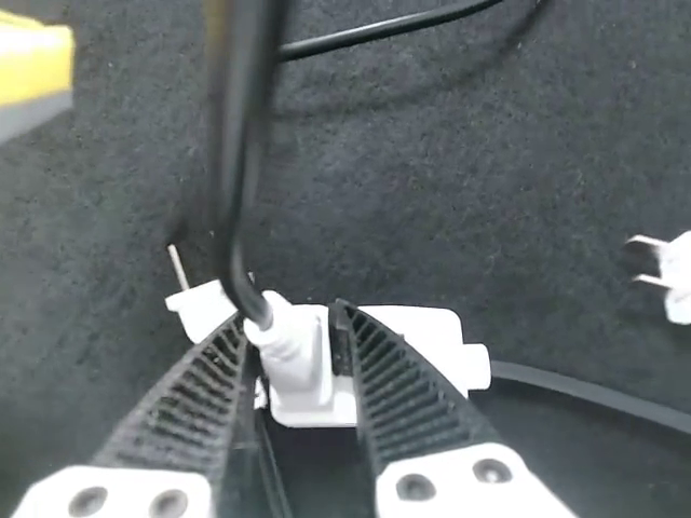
The distance between the lens and the spot at pixel column 31, row 225 is 15.7 cm.
Looking through the camera, the spot at pixel column 677, row 45 is about 15.2 cm away.
In this image, the depth of the spot at pixel column 336, row 385 is roughly 12.0 cm.
The camera sees the spot at pixel column 588, row 151 at a depth of 14.7 cm.
The spot at pixel column 165, row 446 is at a depth of 8.1 cm.
The real-world distance between the spot at pixel column 165, row 446 and the spot at pixel column 336, row 385 is approximately 4.7 cm.
Comparing how far the spot at pixel column 461, row 457 and the spot at pixel column 315, row 400 are from the camera, the farther is the spot at pixel column 315, row 400.
